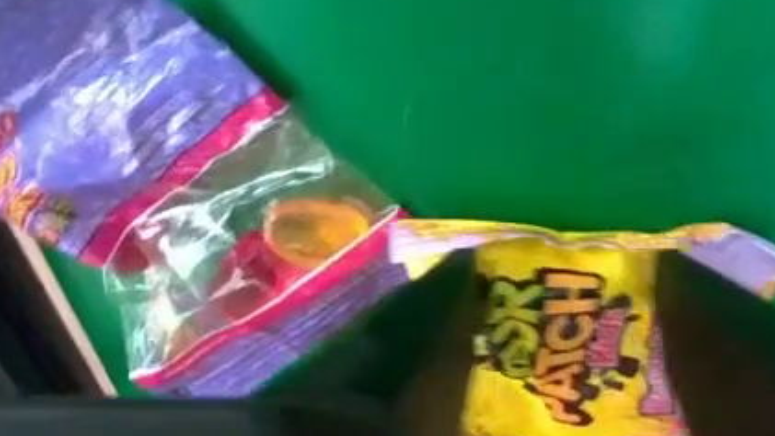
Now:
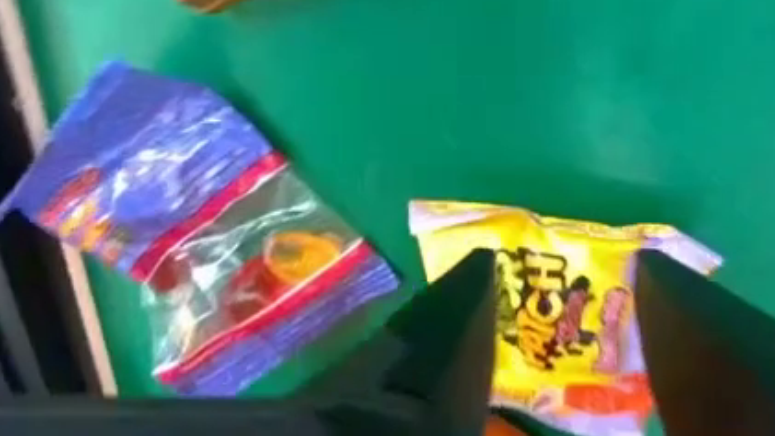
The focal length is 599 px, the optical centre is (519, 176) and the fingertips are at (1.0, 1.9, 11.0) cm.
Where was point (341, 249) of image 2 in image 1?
[370, 221]
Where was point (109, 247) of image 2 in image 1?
[45, 224]
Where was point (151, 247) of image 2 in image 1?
[106, 222]
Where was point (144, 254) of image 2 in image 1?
[97, 231]
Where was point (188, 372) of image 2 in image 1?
[177, 375]
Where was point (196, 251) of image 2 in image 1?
[168, 225]
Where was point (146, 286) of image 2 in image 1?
[107, 272]
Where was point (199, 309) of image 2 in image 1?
[183, 301]
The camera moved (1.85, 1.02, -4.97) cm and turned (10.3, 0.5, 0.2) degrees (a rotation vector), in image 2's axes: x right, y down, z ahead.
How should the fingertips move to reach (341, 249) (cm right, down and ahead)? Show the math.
Same point in image 1: (370, 221)
Lens distortion: small
Corrected for the turn = (370, 221) rotated by (-10.3, -0.5, -0.2) degrees = (360, 333)
Parallax in y = 333 - 249 = 84 px
Pixels from centre = 333 - 176 = 157 px
Depth = (focal length × move down - pixels from centre × move ahead) / parallax = (599 × 1.02 - 157 × (-4.97)) / 84 = (610.98 - (-780.29)) / 84 = 1391.27 / 84 = 16.6 cm
Right of the camera = (x - centre x) × depth / focal length = (341 - 519) × 16.6 / 599 = -4.9 cm
Down from the camera = (y - centre y) × depth / focal length = (249 - 176) × 16.6 / 599 = 2.0 cm
From the fingertips = (right, down, depth) - fingertips = (-4.9, 2.0, 16.6) - (1.0, 1.9, 11.0) = (-5.9, 0.1, 5.6) cm
Between the fingers? no
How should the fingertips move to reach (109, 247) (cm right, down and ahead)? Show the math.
Same point in image 1: (45, 224)
Lens distortion: small
Corrected for the turn = (45, 224) rotated by (-10.3, -0.5, -0.2) degrees = (22, 338)
Parallax in y = 338 - 247 = 91 px
Pixels from centre = 338 - 176 = 162 px
Depth = (focal length × move down - pixels from centre × move ahead) / parallax = (599 × 1.02 - 162 × (-4.97)) / 91 = (610.98 - (-805.14)) / 91 = 1416.12 / 91 = 15.6 cm
Right of the camera = (x - centre x) × depth / focal length = (109 - 519) × 15.6 / 599 = -10.7 cm
Down from the camera = (y - centre y) × depth / focal length = (247 - 176) × 15.6 / 599 = 1.8 cm
From the fingertips = (right, down, depth) - fingertips = (-10.7, 1.8, 15.6) - (1.0, 1.9, 11.0) = (-11.7, -0.1, 4.6) cm
Between the fingers? no
